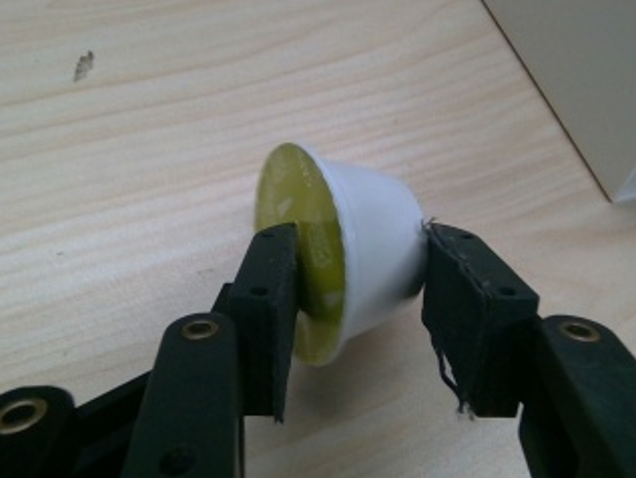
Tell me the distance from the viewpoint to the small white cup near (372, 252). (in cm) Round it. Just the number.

9

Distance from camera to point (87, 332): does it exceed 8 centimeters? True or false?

True

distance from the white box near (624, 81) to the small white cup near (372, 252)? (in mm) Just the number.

108

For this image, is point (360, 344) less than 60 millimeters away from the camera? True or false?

False

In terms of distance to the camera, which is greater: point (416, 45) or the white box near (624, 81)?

point (416, 45)

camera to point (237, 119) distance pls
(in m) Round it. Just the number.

0.16

